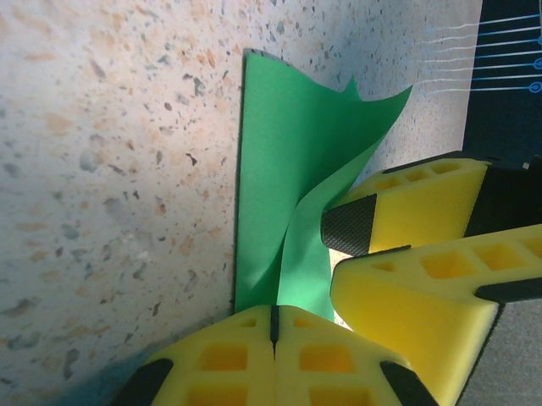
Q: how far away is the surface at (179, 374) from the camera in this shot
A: Approximately 2.3 in.
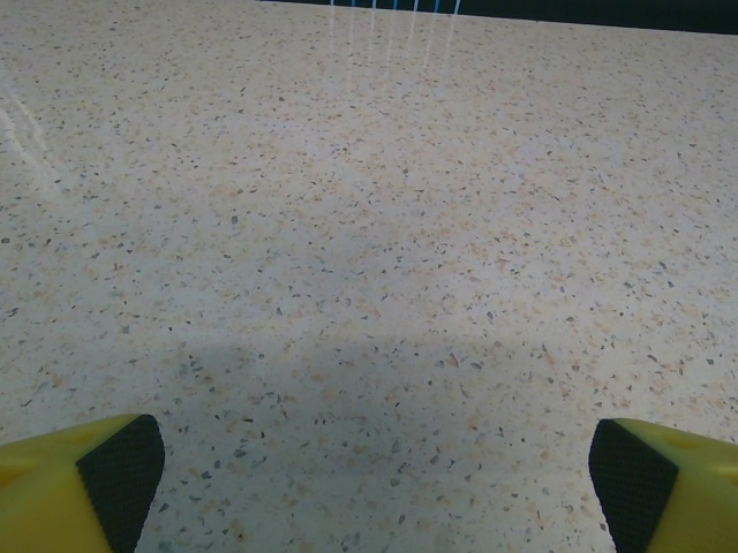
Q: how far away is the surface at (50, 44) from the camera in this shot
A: Approximately 12.0 in.
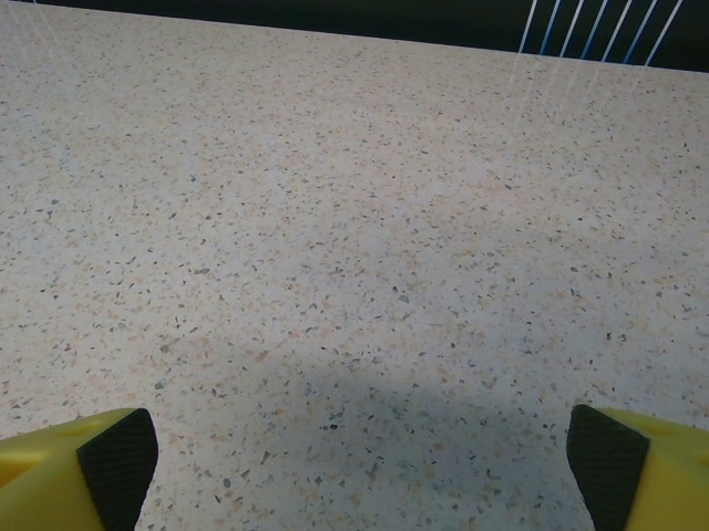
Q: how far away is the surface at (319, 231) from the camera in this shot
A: Approximately 9.3 in.
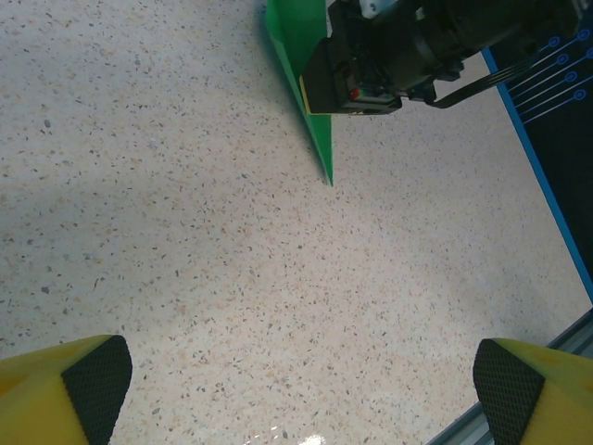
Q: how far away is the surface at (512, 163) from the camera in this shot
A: Approximately 23.5 in.
